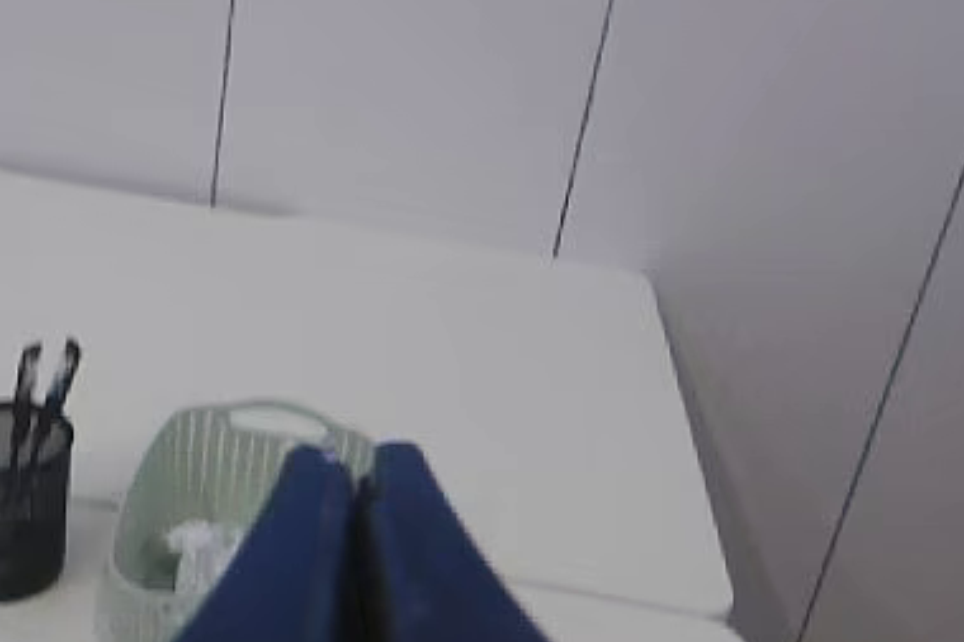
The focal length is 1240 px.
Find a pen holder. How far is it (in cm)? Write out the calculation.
Pixel: (3, 511)
Edges: (5, 402), (5, 600)
Size in pixels = 600 - 402 = 198 px
Actual size ~ 12.4 cm
Distance from the camera = focal length * actual size / size in pixels = 1240 * 12.4 / 198 = 77.7 cm
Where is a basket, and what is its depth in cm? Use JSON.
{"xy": [211, 465], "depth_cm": 86.7}
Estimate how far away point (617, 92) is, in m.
1.288
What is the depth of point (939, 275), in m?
1.331
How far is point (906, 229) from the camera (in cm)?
131.1
